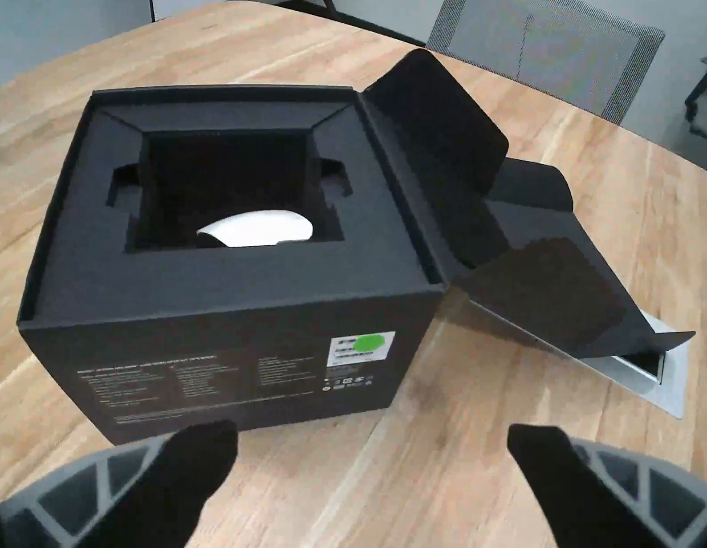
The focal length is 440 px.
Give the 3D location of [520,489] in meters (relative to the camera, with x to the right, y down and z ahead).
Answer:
(0.130, 0.166, 0.310)

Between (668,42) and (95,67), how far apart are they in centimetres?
243.6

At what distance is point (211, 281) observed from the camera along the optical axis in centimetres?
22.3

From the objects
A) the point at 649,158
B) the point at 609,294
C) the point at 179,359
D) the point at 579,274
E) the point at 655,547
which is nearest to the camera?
the point at 655,547

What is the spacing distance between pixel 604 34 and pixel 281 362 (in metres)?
0.922

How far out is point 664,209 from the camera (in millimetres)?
619

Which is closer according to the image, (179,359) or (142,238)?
(179,359)

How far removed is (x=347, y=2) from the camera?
8.759ft

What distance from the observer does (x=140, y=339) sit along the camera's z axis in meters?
0.204

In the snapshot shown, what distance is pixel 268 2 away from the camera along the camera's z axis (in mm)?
2577

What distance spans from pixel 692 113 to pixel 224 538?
228.3 centimetres

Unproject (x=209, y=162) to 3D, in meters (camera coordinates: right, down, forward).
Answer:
(-0.108, -0.085, 0.328)

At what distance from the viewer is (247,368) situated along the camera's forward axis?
0.808 feet

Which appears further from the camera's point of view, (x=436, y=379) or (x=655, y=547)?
(x=436, y=379)

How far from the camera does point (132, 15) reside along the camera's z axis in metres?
1.924

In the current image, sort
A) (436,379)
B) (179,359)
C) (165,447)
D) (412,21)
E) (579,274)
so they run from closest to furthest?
(165,447) < (179,359) < (579,274) < (436,379) < (412,21)

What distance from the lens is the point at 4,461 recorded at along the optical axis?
27.4 cm

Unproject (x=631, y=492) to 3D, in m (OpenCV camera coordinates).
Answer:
(0.052, 0.040, 0.070)

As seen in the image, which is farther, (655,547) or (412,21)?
(412,21)

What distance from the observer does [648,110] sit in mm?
2111

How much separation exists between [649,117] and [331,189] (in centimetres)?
253.7

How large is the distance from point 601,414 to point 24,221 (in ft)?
1.997

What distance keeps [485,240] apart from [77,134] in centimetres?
31.2
